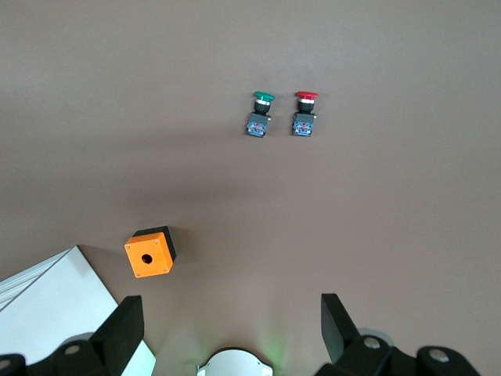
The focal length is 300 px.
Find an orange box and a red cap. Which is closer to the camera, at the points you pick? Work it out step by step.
Orange box: pixel (150, 251), depth ≈ 60.0 cm
Red cap: pixel (305, 94), depth ≈ 54.0 cm
Depths: 54.0 < 60.0
Answer: red cap
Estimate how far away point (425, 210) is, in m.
0.63
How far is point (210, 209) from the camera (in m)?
0.64
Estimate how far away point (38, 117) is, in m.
0.59
